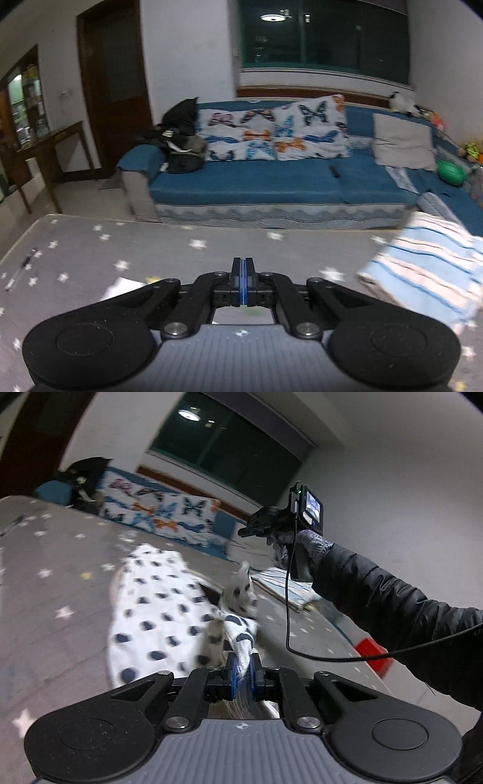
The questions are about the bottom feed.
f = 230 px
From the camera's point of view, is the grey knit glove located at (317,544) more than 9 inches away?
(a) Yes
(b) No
a
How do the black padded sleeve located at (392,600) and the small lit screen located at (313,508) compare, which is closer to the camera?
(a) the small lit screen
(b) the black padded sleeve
b
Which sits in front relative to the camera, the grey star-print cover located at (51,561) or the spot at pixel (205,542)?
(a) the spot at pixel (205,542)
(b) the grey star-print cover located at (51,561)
b
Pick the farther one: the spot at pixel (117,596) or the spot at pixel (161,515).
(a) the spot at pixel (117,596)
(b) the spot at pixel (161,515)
b
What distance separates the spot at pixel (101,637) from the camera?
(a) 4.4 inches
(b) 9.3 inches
b
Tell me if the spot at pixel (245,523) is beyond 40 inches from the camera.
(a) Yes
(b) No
a
